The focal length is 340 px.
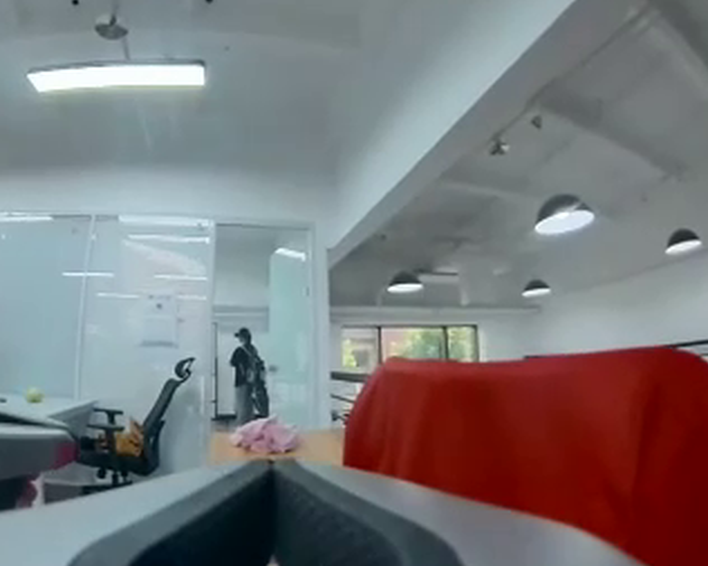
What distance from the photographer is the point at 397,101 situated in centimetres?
222.1

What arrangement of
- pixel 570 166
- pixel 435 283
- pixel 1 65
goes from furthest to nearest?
pixel 435 283, pixel 570 166, pixel 1 65

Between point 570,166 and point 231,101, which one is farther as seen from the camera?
point 570,166

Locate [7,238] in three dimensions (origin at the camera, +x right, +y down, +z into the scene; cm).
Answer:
(-329.0, -47.7, 217.3)

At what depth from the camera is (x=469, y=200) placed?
5.509 m

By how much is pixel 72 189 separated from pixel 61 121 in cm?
91.1

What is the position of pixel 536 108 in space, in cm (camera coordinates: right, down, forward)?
(205.5, -186.6, 340.6)

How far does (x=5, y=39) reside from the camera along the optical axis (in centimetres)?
160.9

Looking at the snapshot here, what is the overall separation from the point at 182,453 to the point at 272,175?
286.7cm

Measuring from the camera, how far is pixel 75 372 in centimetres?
223.0

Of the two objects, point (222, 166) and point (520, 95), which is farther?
point (222, 166)

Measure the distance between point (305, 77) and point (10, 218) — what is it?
3321mm

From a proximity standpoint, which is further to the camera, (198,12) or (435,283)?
(435,283)

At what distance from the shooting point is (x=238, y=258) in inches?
128.35

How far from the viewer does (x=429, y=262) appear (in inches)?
267.33

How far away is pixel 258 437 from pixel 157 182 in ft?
9.378

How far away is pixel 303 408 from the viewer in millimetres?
3097

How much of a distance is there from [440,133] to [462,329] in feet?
19.113

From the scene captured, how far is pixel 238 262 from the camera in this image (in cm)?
325.1

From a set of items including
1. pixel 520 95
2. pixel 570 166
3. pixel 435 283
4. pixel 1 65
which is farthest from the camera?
pixel 435 283

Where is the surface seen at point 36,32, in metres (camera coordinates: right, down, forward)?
(-2.623, -2.319, 1.724)

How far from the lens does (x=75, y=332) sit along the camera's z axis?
230.3 centimetres

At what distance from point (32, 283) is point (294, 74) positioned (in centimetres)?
323.7
